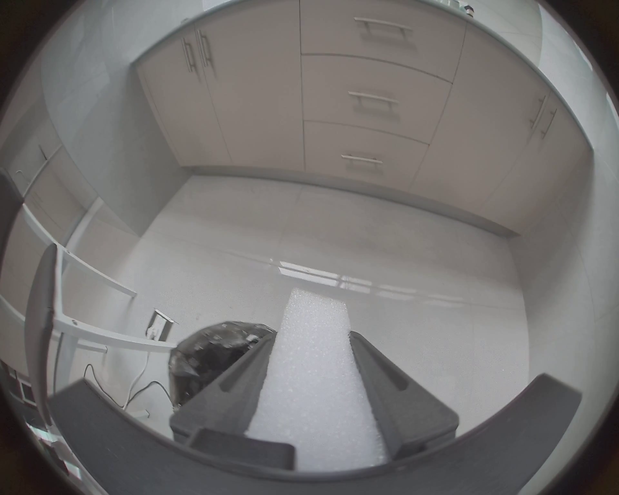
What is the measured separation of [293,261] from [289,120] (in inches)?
20.34

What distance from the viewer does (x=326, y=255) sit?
606 millimetres

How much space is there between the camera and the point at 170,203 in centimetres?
79.2

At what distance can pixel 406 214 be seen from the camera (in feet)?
2.343

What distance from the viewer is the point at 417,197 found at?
2.227ft

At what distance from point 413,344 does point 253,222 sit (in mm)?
752

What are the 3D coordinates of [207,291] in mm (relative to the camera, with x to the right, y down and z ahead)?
(-366, 157, 533)

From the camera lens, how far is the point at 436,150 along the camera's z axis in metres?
0.444

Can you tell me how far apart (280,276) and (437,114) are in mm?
743

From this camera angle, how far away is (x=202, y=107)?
0.489 meters

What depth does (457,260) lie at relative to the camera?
579 millimetres

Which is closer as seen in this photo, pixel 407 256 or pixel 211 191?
pixel 407 256

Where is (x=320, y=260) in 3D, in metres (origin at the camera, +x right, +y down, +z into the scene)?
(0.043, 0.045, 0.597)

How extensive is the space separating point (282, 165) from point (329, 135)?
0.827ft

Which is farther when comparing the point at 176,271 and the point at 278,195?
the point at 278,195

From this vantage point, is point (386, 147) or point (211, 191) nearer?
point (386, 147)

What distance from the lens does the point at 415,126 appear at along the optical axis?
0.408m

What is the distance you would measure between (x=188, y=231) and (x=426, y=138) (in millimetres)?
1035

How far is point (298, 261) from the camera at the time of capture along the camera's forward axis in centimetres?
59.5

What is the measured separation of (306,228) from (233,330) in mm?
493

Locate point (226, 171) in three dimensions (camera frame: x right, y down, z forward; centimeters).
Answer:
(-48.0, -43.9, 85.6)

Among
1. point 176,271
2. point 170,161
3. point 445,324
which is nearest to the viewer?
point 445,324

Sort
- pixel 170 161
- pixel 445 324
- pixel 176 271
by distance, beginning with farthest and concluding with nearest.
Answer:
pixel 170 161
pixel 176 271
pixel 445 324
